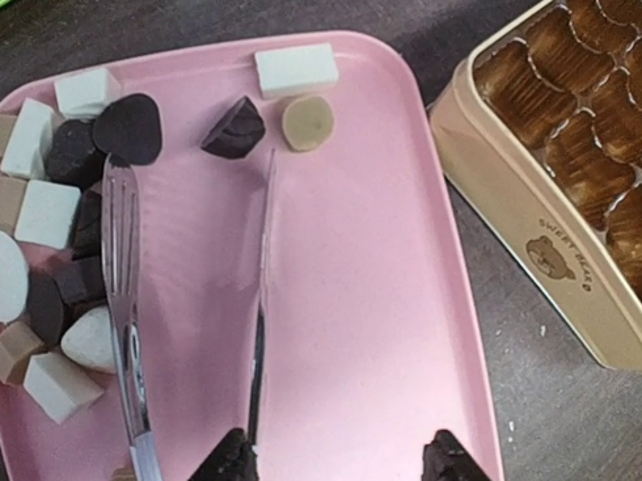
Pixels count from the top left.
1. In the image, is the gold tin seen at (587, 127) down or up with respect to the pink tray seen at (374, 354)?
up
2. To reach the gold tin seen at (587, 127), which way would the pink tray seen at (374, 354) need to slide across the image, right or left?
right
